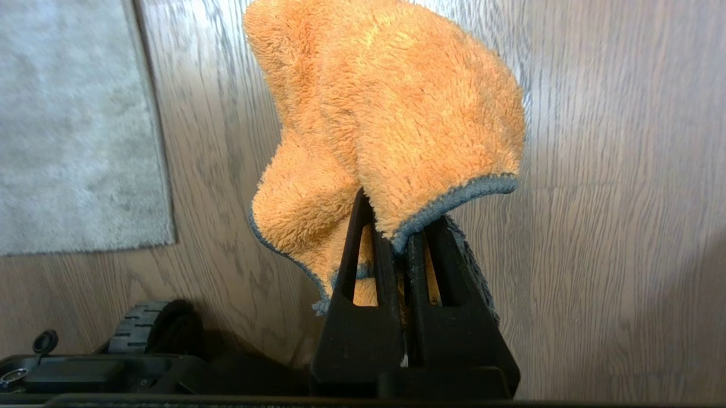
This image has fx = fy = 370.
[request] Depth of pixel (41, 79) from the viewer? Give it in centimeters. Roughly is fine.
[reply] 52 centimeters.
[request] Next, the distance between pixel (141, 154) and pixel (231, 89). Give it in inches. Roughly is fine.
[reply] 6 inches.
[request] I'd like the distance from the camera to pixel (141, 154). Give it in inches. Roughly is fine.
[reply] 21 inches.
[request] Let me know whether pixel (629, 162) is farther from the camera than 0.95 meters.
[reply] No.
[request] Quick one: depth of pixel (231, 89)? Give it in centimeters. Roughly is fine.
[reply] 52 centimeters.
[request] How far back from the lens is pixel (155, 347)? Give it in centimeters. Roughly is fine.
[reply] 47 centimeters.
